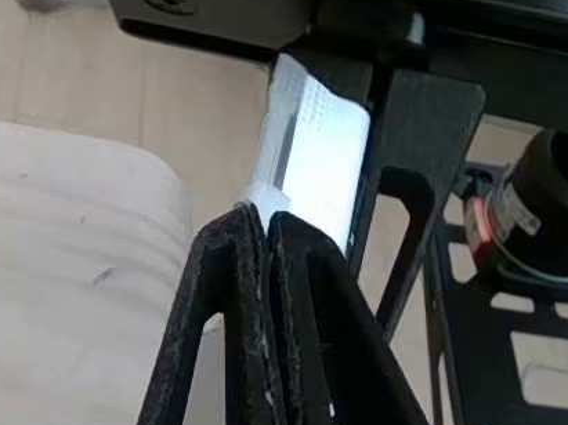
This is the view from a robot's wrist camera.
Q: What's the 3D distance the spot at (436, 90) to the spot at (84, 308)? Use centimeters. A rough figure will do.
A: 17 centimeters
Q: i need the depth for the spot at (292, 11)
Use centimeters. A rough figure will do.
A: 19 centimeters
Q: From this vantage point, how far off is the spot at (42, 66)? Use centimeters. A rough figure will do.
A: 135 centimeters
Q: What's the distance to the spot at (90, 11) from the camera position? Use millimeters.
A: 1452 millimeters
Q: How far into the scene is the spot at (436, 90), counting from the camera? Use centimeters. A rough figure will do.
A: 19 centimeters
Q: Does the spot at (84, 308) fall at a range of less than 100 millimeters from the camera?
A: no
